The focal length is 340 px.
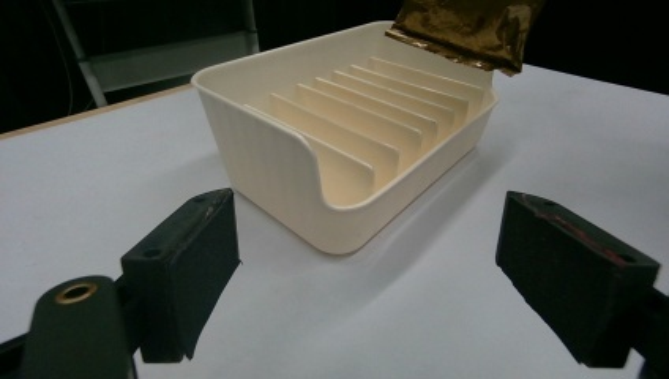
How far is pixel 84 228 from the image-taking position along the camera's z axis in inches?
9.88

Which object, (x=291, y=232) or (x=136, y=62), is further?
(x=136, y=62)

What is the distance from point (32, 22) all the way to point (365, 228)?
70.23 inches

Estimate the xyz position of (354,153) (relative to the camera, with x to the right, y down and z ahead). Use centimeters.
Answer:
(1.4, -2.6, 24.9)

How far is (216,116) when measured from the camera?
0.743 feet

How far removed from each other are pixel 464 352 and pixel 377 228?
90 millimetres

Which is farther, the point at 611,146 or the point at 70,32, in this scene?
the point at 70,32

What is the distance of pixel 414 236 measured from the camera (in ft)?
0.804

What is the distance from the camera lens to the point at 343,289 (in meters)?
0.209

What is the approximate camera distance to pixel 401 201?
244 mm

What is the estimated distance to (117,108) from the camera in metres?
0.407

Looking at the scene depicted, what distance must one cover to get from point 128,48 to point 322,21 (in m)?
0.883

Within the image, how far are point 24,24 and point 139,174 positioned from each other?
1.590 metres

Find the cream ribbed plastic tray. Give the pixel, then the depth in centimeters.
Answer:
[261, 133], 19.8 centimeters

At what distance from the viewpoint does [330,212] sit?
0.197m

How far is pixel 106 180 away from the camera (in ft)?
0.971

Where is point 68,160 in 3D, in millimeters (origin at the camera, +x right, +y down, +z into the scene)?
(-250, -28, 319)

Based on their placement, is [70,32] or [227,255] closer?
[227,255]
